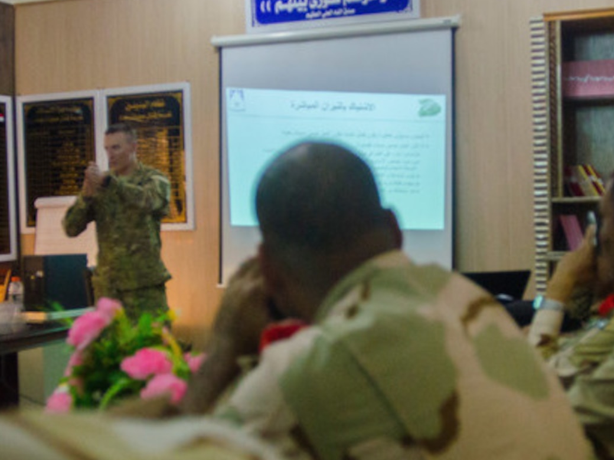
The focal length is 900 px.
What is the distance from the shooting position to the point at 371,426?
0.95 metres

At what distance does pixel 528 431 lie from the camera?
1.03 m

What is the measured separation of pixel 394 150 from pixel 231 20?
1.33m

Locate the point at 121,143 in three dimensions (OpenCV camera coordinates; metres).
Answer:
(-0.99, -0.46, 4.78)

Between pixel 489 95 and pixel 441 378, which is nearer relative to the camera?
pixel 441 378

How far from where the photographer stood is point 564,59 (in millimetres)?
4877

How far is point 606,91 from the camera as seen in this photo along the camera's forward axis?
182 inches

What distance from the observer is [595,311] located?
2.28 m

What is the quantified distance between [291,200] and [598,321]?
0.95m

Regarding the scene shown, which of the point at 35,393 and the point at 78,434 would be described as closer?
the point at 78,434

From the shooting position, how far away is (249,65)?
530 cm

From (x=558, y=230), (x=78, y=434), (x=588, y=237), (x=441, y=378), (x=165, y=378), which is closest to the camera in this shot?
(x=78, y=434)

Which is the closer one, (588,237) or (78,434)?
(78,434)

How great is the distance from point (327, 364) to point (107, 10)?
17.1 feet

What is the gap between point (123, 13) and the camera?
5.72 meters

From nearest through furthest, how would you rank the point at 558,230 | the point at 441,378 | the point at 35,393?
the point at 441,378 < the point at 35,393 < the point at 558,230

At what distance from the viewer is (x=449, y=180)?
4.95 m

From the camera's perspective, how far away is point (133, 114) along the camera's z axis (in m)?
5.65

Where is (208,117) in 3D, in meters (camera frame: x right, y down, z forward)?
(-0.60, -0.68, 5.46)

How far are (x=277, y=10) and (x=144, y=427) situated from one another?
5003 mm

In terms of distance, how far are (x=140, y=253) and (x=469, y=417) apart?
156 inches

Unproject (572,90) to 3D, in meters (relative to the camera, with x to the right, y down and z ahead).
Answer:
(1.35, -0.71, 4.69)

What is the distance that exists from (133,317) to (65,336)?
94 centimetres
